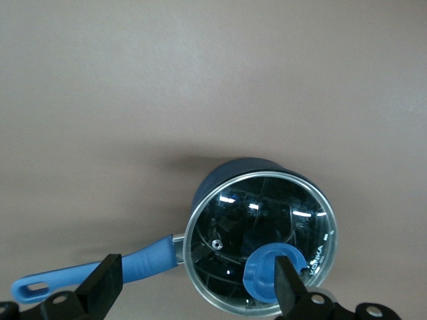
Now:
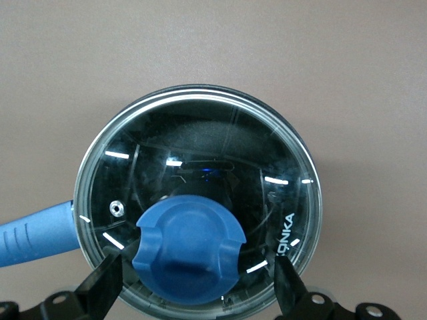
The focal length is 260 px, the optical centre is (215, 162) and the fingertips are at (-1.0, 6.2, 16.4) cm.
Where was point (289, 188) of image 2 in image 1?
[312, 220]
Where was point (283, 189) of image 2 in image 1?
[308, 220]
